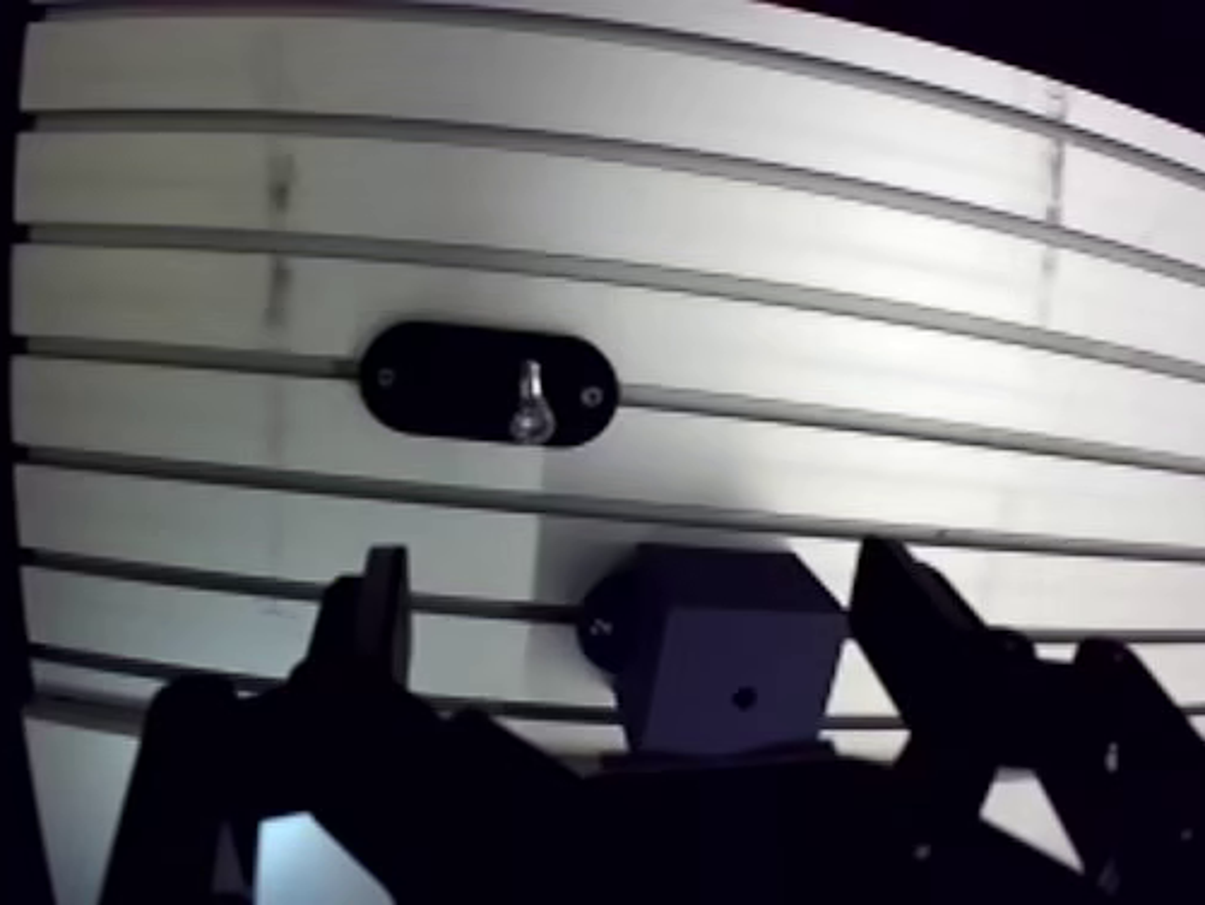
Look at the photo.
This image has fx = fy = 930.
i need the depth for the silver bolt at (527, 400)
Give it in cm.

Roughly 35.1 centimetres from the viewpoint.

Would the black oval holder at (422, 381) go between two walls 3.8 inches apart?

yes

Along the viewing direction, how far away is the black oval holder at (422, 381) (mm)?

Its depth is about 366 millimetres.

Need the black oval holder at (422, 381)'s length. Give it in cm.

Probably 10.7 centimetres.

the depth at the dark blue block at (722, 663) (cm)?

33.2 centimetres, roughly.

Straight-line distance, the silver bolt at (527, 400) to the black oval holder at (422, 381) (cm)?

I get 4.5 centimetres.

